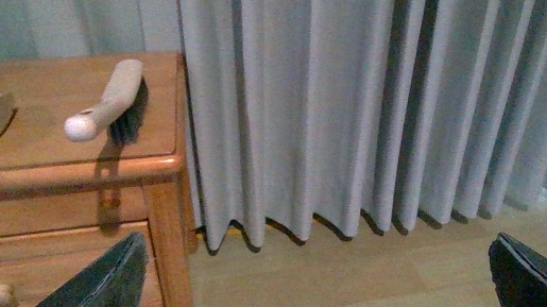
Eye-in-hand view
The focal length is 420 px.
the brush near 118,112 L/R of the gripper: Left.
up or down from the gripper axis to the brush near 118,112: Down.
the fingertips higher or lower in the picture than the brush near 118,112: Lower.
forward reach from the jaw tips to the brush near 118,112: 0.343 m.
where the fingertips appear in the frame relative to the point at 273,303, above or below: Above.
